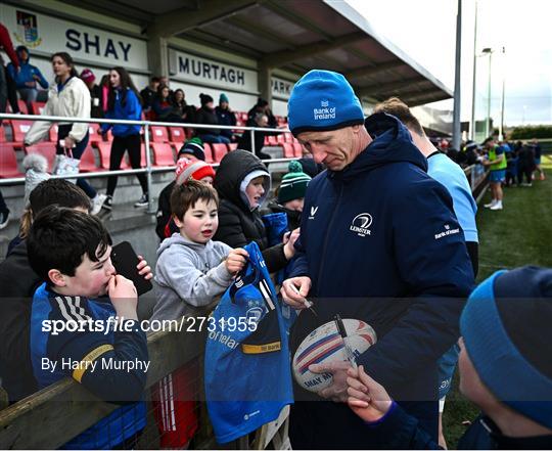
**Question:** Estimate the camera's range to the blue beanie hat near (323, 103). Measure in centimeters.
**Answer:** around 175.4 cm

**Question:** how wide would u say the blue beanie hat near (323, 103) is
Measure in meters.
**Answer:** around 0.194 m

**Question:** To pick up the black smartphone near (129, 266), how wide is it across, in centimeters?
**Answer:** around 8.1 cm

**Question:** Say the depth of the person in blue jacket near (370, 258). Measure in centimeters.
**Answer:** around 170.9 cm

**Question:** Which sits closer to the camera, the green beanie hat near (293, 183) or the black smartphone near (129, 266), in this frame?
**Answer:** the black smartphone

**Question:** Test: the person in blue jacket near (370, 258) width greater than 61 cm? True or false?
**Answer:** false

